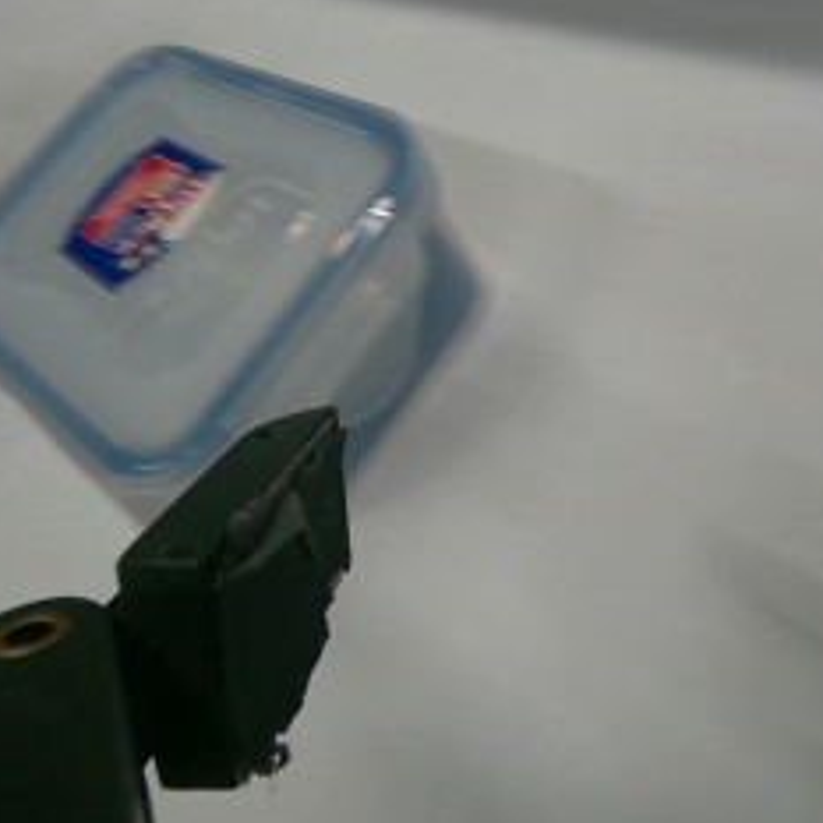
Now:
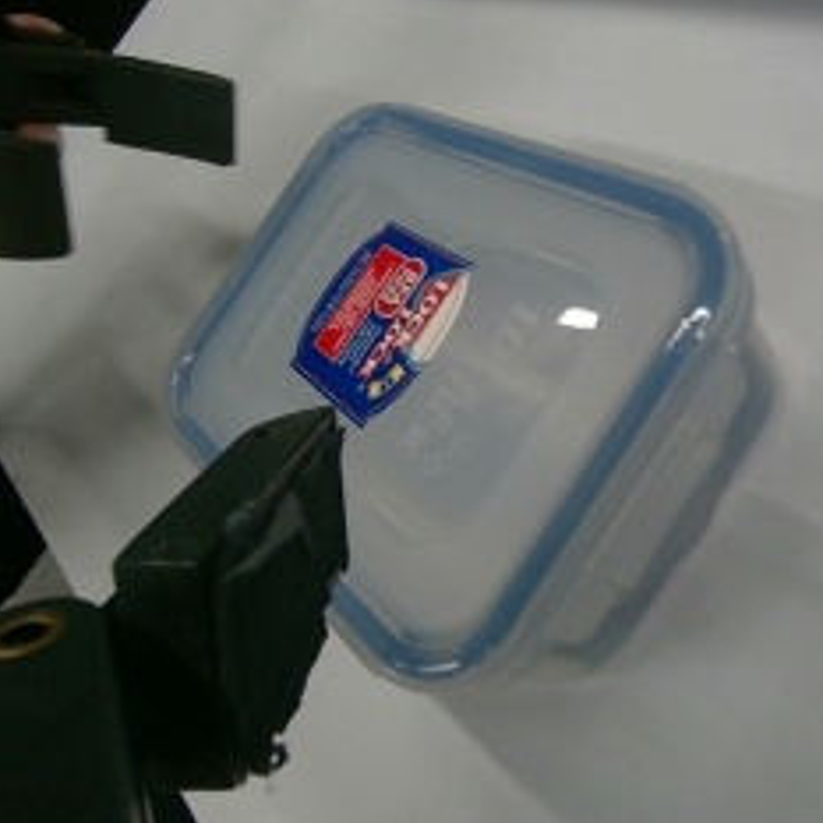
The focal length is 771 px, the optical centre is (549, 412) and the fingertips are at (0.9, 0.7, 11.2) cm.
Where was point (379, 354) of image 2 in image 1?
[137, 237]
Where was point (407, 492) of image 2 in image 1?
[146, 337]
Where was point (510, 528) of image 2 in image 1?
[223, 358]
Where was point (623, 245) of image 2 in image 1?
[340, 153]
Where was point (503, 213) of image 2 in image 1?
[254, 130]
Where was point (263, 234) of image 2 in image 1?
[44, 147]
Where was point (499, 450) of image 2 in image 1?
[224, 303]
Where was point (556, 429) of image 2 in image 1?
[270, 286]
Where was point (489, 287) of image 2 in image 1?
[235, 184]
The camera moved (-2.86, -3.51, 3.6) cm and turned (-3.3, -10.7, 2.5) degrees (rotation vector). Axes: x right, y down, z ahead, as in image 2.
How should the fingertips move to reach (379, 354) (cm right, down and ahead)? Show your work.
Same point in image 1: (137, 237)
Lens distortion: small
With the camera's turn undone = (137, 237) rotated by (3.3, 10.7, -2.5) degrees = (296, 219)
Shift in y = 219 - 354 = -135 px
Pixels from centre = 219 - 412 = -193 px
Depth = (focal length * move down - pixels from centre * move ahead) / shift = (771 * (-3.51) - (-193) * 3.6) / (-135) = (-2706.21 - (-694.8)) / (-135) = -2011.41 / (-135) = 14.9 cm
Right of the camera = (x - centre x) * depth / focal length = (379 - 549) * 14.9 / 771 = -3.3 cm
Down from the camera = (y - centre y) * depth / focal length = (354 - 412) * 14.9 / 771 = -1.1 cm
Offset = (right, down, depth) - fingertips = (-3.3, -1.1, 14.9) - (0.9, 0.7, 11.2) = (-4.2, -1.8, 3.7) cm
Between the fingers? no
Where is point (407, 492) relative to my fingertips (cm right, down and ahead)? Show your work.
Same point in image 1: (146, 337)
Lens distortion: small
With the camera's turn undone = (146, 337) rotated by (3.3, 10.7, -2.5) degrees = (309, 313)
Shift in y = 313 - 492 = -179 px
Pixels from centre = 313 - 412 = -99 px
Depth = (focal length * move down - pixels from centre * move ahead) / shift = (771 * (-3.51) - (-99) * 3.6) / (-179) = (-2706.21 - (-356.4)) / (-179) = -2349.81 / (-179) = 13.1 cm
Right of the camera = (x - centre x) * depth / focal length = (407 - 549) * 13.1 / 771 = -2.4 cm
Down from the camera = (y - centre y) * depth / focal length = (492 - 412) * 13.1 / 771 = 1.4 cm
Offset = (right, down, depth) - fingertips = (-2.4, 1.4, 13.1) - (0.9, 0.7, 11.2) = (-3.3, 0.7, 1.9) cm
Between the fingers? no
